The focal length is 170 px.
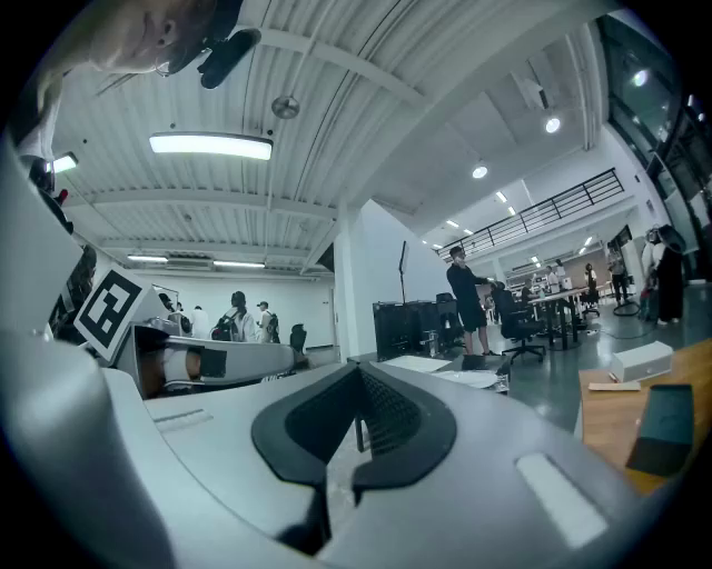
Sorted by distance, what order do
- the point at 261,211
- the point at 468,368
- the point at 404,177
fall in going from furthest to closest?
the point at 404,177, the point at 261,211, the point at 468,368

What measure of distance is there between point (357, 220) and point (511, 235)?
237.58 inches

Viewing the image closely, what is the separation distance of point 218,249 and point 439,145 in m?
6.45

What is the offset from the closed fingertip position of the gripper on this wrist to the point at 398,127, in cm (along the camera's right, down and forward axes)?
(37.6, -146.5, 108.9)

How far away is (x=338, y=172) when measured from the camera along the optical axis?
185.1 cm

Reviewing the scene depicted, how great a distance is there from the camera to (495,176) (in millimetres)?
4575

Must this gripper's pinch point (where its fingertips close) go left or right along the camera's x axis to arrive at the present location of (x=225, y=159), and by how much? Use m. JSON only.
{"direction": "left", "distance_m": 1.446}

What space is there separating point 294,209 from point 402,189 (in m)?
5.24

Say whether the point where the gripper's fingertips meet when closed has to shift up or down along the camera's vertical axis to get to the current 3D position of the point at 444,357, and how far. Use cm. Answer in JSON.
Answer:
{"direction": "down", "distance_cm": 44.8}

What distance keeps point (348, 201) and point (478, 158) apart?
551.3cm

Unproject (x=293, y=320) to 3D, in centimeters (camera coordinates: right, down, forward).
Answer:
(-184.0, 111.3, 449.1)

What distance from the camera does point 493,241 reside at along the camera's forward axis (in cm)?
519.8

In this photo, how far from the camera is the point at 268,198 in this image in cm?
180.2

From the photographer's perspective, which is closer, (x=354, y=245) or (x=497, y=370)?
(x=497, y=370)

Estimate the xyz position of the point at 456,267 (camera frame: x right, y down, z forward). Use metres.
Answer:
(1.413, -0.201, 2.217)

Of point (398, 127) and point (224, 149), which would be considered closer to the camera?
point (224, 149)

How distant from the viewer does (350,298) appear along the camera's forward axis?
188.2 cm

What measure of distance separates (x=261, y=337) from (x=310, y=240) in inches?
94.37

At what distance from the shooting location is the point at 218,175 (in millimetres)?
1469

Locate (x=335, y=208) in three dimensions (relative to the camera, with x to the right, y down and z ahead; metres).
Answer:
(-0.367, -1.161, 2.536)

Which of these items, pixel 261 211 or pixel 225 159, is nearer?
pixel 225 159

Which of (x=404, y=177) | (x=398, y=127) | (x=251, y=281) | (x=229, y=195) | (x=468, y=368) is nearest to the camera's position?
(x=468, y=368)

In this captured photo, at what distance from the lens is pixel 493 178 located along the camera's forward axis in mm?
4697

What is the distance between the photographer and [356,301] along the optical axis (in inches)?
72.50

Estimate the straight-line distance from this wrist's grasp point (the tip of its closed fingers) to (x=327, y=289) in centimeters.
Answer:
514.6

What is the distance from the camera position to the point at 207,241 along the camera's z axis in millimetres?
2841

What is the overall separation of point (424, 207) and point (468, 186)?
2.17 m
